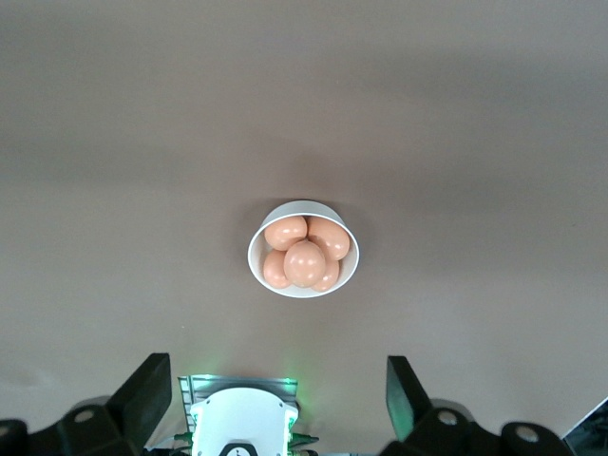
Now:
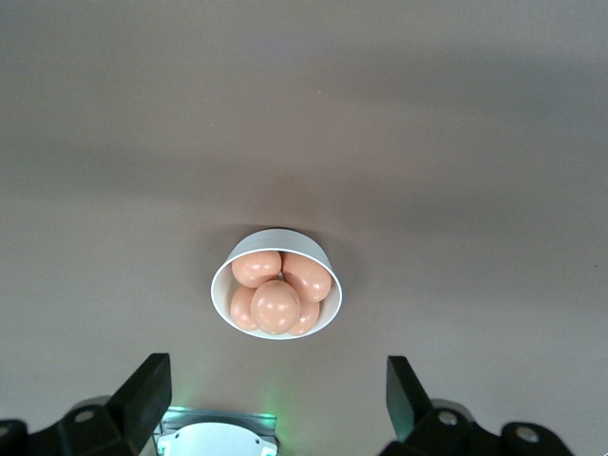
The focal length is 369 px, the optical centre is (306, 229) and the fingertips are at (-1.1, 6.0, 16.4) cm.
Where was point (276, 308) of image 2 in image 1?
[306, 263]
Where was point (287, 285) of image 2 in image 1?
[314, 244]
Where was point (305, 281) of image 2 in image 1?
[328, 242]
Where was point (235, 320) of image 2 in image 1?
[268, 281]
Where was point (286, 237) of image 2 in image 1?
[311, 206]
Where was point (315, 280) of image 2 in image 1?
[337, 241]
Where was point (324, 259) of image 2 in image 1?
[343, 224]
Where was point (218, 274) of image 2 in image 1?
[254, 240]
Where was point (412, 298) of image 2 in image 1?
[419, 260]
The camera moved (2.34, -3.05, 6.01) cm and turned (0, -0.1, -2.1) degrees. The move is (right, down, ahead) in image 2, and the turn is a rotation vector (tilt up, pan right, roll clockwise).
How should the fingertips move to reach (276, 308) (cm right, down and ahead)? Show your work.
Match in image 1: (306, 263)
Lens distortion: small
Without the rotation = (306, 263) rotated by (0, 0.1, 2.1) degrees = (305, 263)
Shift in y = 263 - 308 = -45 px
Pixels from centre = 263 - 229 = 34 px
Depth = (focal length * move down - pixels from centre * move ahead) / shift = (369 * (-3.05) - 34 * 6.01) / (-45) = (-1125.45 - 204.34) / (-45) = -1329.79 / (-45) = 29.6 cm
Right of the camera = (x - centre x) * depth / focal length = (276 - 306) * 29.6 / 369 = -2.4 cm
Down from the camera = (y - centre y) * depth / focal length = (308 - 229) * 29.6 / 369 = 6.3 cm
From the fingertips = (right, down, depth) - fingertips = (-2.4, 6.3, 29.6) - (-1.1, 6.0, 16.4) = (-1.3, 0.3, 13.2) cm
Between the fingers? no
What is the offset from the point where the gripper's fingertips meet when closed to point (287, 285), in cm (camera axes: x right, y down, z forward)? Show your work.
Match in image 1: (314, 244)
Lens distortion: small
Without the rotation = (314, 244) rotated by (0, 0.1, 2.1) degrees = (314, 244)
Shift in y = 244 - 285 = -41 px
Pixels from centre = 244 - 229 = 15 px
Depth = (focal length * move down - pixels from centre * move ahead) / shift = (369 * (-3.05) - 15 * 6.01) / (-41) = (-1125.45 - 90.15) / (-41) = -1215.6 / (-41) = 29.6 cm
Right of the camera = (x - centre x) * depth / focal length = (287 - 306) * 29.6 / 369 = -1.5 cm
Down from the camera = (y - centre y) * depth / focal length = (285 - 229) * 29.6 / 369 = 4.5 cm
From the fingertips = (right, down, depth) - fingertips = (-1.5, 4.5, 29.6) - (-1.1, 6.0, 16.4) = (-0.4, -1.5, 13.2) cm
Between the fingers? no
